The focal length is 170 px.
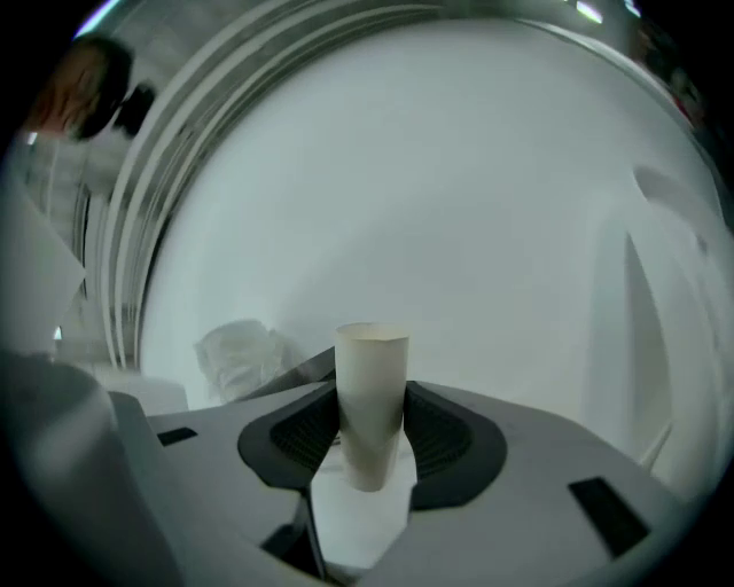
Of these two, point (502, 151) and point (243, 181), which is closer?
point (502, 151)

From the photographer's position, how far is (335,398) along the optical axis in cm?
9.6

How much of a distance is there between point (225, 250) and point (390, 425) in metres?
0.436

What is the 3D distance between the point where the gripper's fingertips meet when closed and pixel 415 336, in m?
0.098

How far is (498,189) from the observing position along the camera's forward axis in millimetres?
169

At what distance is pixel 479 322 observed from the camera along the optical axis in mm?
169

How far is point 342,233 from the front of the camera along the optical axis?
0.737 ft

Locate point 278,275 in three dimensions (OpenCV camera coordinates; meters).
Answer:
(-0.146, -0.027, 0.251)

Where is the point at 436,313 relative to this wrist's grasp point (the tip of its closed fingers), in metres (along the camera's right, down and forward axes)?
(0.078, -0.030, 0.076)

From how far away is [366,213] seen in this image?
0.712ft

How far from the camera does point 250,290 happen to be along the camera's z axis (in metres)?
0.269

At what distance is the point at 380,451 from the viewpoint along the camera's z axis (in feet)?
0.307

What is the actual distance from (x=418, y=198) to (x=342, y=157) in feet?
0.514

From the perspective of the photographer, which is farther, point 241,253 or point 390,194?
point 241,253

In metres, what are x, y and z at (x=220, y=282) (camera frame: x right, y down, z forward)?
(-0.325, -0.022, 0.303)

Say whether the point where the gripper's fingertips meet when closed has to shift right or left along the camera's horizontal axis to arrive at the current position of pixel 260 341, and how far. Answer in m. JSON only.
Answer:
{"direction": "left", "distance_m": 0.143}

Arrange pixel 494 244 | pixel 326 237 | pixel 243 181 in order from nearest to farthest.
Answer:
pixel 494 244 → pixel 326 237 → pixel 243 181

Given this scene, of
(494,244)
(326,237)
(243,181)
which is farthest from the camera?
(243,181)

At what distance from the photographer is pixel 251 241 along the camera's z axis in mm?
282

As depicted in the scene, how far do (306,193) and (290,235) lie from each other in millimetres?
77

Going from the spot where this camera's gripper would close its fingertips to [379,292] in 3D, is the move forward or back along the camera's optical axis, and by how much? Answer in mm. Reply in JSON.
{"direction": "forward", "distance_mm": 96}

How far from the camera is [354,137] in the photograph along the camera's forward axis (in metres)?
0.241

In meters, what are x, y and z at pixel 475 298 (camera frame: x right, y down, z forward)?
(0.113, 0.007, 0.172)

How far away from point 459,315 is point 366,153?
272mm

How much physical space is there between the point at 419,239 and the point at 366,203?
0.291 feet

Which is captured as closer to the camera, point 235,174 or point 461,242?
point 461,242

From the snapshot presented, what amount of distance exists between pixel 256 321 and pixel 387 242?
8.44 inches
